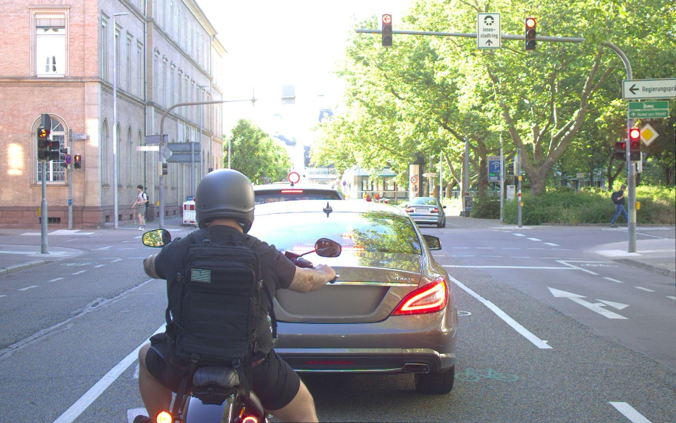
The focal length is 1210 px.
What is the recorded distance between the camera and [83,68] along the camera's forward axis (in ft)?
159

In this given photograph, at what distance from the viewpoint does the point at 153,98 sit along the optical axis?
58.6 metres

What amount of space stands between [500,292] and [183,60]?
171 feet

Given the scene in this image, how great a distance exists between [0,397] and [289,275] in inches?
189

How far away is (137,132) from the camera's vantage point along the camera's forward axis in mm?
55193

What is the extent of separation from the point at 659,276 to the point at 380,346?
54.6 feet

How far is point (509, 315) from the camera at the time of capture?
1496 centimetres

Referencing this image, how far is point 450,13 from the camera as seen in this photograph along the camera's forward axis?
52.6 meters

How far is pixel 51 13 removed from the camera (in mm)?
48345

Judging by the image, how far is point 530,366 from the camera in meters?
10.6

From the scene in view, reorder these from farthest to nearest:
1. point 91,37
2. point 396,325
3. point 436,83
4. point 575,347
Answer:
point 436,83 > point 91,37 > point 575,347 > point 396,325

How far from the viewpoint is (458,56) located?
58.9 meters

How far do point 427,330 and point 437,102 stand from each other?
6285cm

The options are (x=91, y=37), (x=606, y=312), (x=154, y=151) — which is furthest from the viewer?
(x=154, y=151)

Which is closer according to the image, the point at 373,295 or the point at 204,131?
the point at 373,295

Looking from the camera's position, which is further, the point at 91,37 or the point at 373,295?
the point at 91,37

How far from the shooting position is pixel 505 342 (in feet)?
40.1

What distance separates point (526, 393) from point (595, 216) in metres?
44.8

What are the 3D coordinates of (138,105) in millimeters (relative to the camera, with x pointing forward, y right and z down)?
(55237, -9050, -4614)

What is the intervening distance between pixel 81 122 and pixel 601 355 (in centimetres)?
3935

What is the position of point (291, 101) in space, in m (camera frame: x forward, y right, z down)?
(51.79, -1.90, -4.49)

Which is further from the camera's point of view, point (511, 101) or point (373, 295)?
point (511, 101)

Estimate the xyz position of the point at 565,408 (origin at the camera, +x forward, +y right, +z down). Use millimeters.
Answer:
(8605, 1642, 1420)
